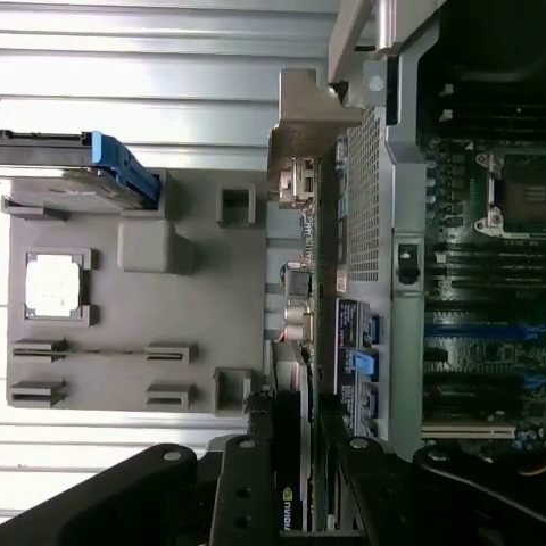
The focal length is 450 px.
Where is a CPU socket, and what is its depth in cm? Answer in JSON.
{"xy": [536, 188], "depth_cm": 37.1}
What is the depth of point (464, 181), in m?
0.37
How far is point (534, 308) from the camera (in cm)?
37.3
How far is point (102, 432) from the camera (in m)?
0.39
